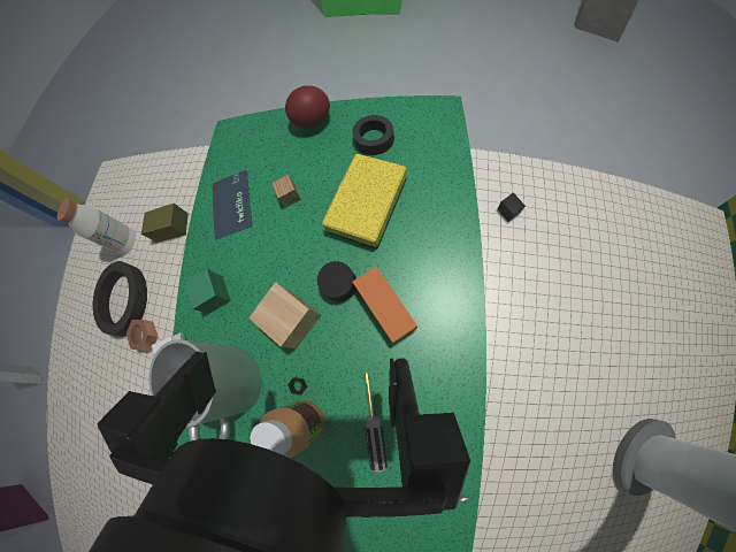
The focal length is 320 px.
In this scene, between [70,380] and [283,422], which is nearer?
[283,422]

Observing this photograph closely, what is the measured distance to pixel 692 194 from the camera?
862 millimetres

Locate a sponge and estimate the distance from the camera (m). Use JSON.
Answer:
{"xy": [365, 200], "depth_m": 0.324}

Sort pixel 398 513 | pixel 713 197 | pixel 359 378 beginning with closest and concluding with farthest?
pixel 398 513 < pixel 359 378 < pixel 713 197

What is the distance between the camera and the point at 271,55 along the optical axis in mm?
1302

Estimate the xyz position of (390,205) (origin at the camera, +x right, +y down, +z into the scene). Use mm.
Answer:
(23, -71, 321)

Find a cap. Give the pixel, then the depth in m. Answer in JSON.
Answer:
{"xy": [336, 281], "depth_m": 0.309}

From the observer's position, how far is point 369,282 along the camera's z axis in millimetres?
298

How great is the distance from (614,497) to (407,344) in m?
0.315

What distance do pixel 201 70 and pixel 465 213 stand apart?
1800 mm

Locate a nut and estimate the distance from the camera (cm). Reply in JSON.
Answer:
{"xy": [292, 385], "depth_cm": 30.9}

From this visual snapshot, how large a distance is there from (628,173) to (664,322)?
1.032 metres

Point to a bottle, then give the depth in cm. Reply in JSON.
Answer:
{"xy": [290, 428], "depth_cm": 23.0}

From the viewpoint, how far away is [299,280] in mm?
340

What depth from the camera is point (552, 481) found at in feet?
0.827

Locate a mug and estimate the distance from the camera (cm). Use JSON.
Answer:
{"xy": [228, 377], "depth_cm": 25.5}

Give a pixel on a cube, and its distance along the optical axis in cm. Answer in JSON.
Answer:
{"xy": [284, 316], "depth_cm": 28.7}

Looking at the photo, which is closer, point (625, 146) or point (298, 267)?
point (298, 267)

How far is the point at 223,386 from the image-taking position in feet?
0.801

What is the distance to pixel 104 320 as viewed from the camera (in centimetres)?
34.6

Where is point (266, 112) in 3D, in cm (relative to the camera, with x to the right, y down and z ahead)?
(-14.7, -23.6, 41.0)

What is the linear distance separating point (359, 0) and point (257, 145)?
1467 millimetres

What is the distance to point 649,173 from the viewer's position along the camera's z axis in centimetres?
91.4
